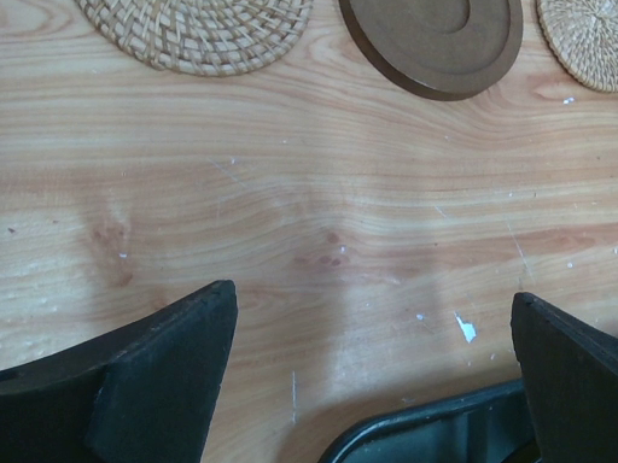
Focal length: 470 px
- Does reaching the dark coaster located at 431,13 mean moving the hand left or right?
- To bring the tool in line with the dark coaster located at 431,13, nudge it right.
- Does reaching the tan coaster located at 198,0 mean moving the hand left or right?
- To bring the tool in line with the tan coaster located at 198,0, nudge it left.
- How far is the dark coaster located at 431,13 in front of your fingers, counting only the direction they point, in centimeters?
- In the pointing direction, the distance still to close between the jaws and the dark coaster located at 431,13 is 17.5 cm.
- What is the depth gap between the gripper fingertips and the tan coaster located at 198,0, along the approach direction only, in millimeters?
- Projected onto the approach axis, the distance from the fingertips to the tan coaster located at 198,0 comes to 129 mm.
